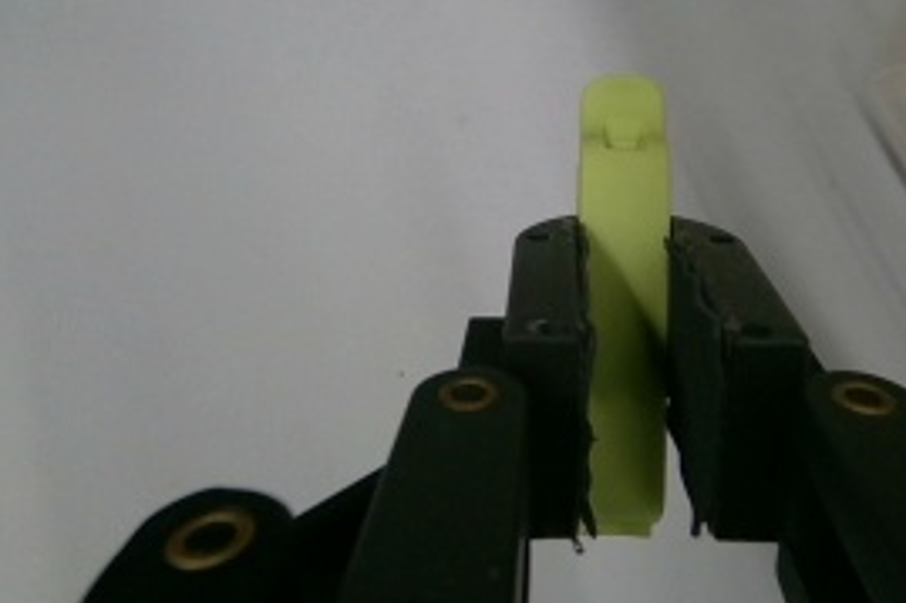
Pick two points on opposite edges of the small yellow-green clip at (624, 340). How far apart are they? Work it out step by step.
Actual size: about 5.5 cm
Endpoints: (624, 79), (624, 533)
Size in the image = 533 - 79 = 454 px
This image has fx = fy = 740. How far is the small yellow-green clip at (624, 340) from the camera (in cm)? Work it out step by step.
Distance from the camera = focal length * actual size / size in the image = 740 * 5.5 / 454 = 9.0 cm
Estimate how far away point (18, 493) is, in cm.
18.6
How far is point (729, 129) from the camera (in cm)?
20.7
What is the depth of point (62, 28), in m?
0.232
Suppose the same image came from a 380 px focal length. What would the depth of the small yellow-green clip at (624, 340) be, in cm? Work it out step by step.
Distance from the camera = focal length * actual size / size in the image = 380 * 5.5 / 454 = 4.6 cm
